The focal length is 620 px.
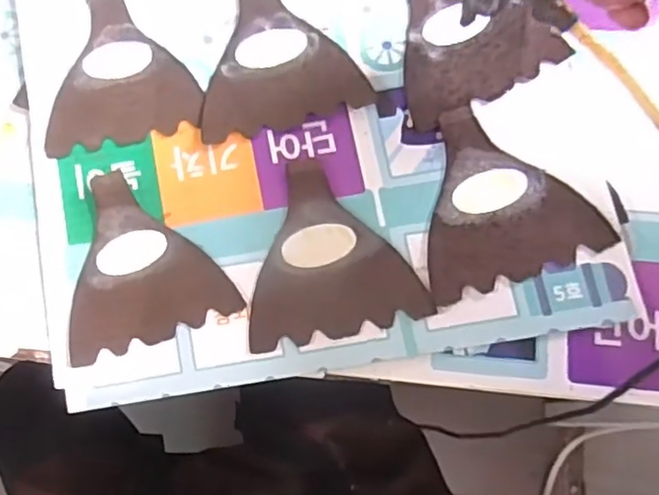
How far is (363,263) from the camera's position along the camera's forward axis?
16.95 inches

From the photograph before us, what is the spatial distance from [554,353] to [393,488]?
19.8 centimetres

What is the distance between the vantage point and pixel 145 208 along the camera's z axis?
0.421 metres

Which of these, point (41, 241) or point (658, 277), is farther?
point (658, 277)

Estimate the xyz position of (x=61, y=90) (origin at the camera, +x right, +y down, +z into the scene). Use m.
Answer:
(-0.197, -0.116, 0.438)

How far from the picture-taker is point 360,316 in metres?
0.422

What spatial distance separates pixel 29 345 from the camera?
0.397 meters

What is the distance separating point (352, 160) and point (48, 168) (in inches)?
8.57

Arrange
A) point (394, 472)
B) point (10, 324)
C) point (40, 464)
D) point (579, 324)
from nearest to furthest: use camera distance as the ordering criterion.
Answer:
point (10, 324) → point (579, 324) → point (394, 472) → point (40, 464)

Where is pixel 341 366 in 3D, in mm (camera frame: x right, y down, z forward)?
(6, 80, 416)

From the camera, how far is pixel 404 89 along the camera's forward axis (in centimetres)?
46.9

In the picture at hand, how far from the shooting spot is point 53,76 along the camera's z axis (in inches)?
17.29

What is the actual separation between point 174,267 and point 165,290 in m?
0.017

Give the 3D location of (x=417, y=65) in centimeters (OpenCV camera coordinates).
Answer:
(5.6, -12.5, 47.5)

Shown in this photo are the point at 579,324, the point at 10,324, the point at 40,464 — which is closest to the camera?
the point at 10,324

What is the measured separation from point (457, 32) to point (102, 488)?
0.507 m

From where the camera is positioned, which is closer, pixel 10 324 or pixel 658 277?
pixel 10 324

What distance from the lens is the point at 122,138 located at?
0.434 m

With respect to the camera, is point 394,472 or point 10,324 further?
point 394,472

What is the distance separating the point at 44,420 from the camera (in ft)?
2.056

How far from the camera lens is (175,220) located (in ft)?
1.392

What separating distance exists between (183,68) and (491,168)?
22.6cm

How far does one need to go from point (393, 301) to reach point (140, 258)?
0.570 ft
